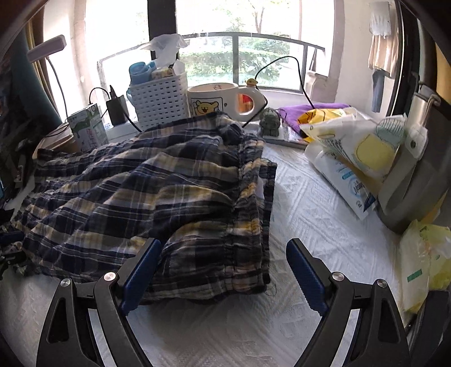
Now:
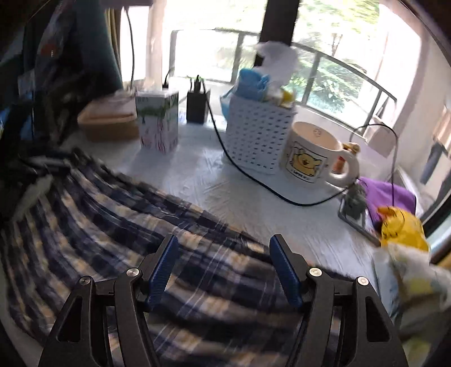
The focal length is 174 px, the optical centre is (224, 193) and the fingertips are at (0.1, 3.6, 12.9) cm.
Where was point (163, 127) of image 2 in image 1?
[92, 134]
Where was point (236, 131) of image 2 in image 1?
[142, 111]
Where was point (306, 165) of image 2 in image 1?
[207, 112]
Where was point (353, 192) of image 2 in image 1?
[262, 115]
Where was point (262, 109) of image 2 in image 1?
[152, 85]
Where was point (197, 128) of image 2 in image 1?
[121, 127]
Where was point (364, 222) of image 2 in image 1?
[288, 136]
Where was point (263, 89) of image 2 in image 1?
[147, 70]
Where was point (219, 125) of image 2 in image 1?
[134, 118]
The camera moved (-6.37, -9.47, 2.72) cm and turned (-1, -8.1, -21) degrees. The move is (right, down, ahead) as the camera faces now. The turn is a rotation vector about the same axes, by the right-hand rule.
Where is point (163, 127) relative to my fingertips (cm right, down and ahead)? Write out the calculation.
In image 1: (92, 134)
Lens distortion: too large to triangulate
Estimated depth ≈ 25.0 cm
Right of the camera ≈ -9.7 cm
Down from the camera ≈ -10.4 cm
Offset = (right, down, depth) - fingertips = (-9.7, -10.4, 25.0) - (0.1, 3.6, 12.9) = (-9.8, -14.0, 12.1) cm
Between the fingers? no
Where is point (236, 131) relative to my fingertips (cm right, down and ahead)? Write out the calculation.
In image 1: (142, 111)
Lens distortion: too large to triangulate
Estimated depth ≈ 24.2 cm
Right of the camera ≈ 1.7 cm
Down from the camera ≈ -9.0 cm
Offset = (right, down, depth) - fingertips = (1.7, -9.0, 24.2) - (0.1, 3.6, 12.9) = (1.6, -12.6, 11.3) cm
Between the fingers? no
